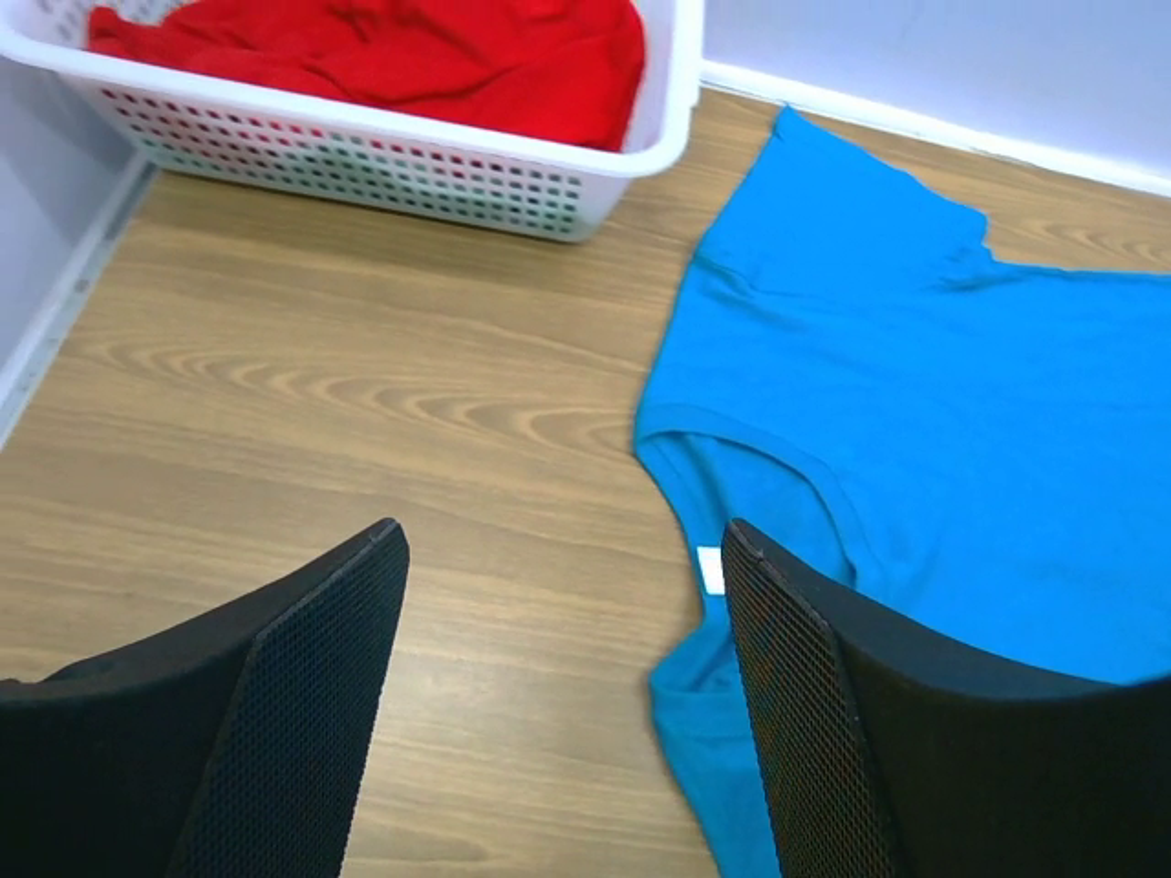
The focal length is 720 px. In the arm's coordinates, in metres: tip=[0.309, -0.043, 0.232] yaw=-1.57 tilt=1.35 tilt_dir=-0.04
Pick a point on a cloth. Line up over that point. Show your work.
Cloth: pixel (535, 68)
Where the gripper would land: (504, 691)
Error right in the picture ≈ -0.004 m
Error up in the picture ≈ 0.360 m
Picture right, in the arm's axes = (cos(yaw), sin(yaw)) = (cos(-1.57), sin(-1.57)) = (0.001, -1.000)
Picture up, in the arm's axes = (-sin(yaw), cos(yaw)) = (1.000, 0.001)
Move = error right × picture right + error up × picture up = -0.004 × (0.001, -1.000) + 0.360 × (1.000, 0.001) = (0.360, 0.004) m
Goal = tip + move = (0.309, -0.043) + (0.360, 0.004) = (0.669, -0.039) m
Length of the move = √(0.360² + 0.004²) = 0.360 m
Already lined up (within 0.02 m)? 0.360 ≥ 0.02, so no
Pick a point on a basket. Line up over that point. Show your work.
Basket: pixel (205, 127)
Where the gripper would land: (504, 691)
Error right in the picture ≈ -0.175 m
Error up in the picture ≈ 0.269 m
Picture right, in the arm's axes = (cos(yaw), sin(yaw)) = (cos(-1.57), sin(-1.57)) = (0.001, -1.000)
Picture up, in the arm's axes = (-sin(yaw), cos(yaw)) = (1.000, 0.001)
Move = error right × picture right + error up × picture up = -0.175 × (0.001, -1.000) + 0.269 × (1.000, 0.001) = (0.269, 0.175) m
Goal = tip + move = (0.309, -0.043) + (0.269, 0.175) = (0.578, 0.132) m
Length of the move = √(0.269² + 0.175²) = 0.321 m
Already lined up (within 0.02 m)? 0.321 ≥ 0.02, so no
